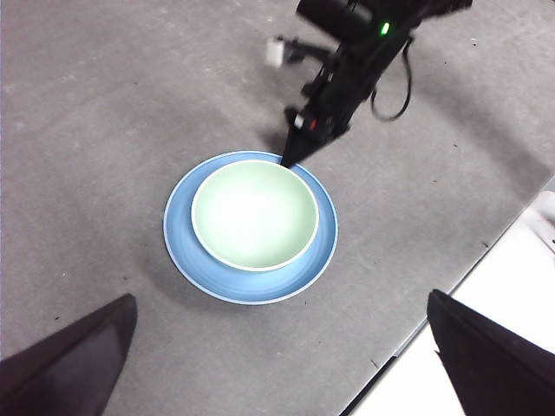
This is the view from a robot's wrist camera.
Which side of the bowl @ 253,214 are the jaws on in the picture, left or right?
right
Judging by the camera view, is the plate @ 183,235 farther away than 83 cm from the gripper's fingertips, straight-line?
No.
